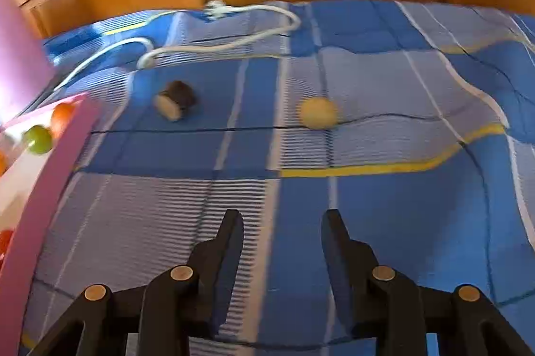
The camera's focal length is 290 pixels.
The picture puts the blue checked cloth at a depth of 152 millimetres.
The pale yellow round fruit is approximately 30 millimetres in width.
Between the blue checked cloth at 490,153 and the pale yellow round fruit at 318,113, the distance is 124 millimetres.
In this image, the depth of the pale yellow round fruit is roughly 208 millimetres.
